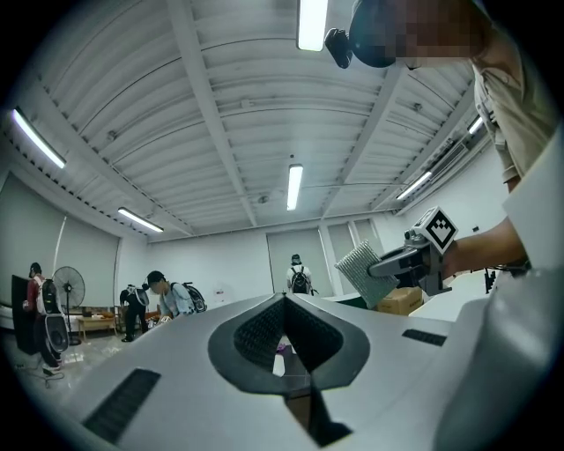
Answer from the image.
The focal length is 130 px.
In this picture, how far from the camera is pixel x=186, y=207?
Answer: 2.54 m
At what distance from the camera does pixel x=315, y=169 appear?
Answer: 2.18 m
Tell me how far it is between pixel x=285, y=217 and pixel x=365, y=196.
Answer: 2.32 m
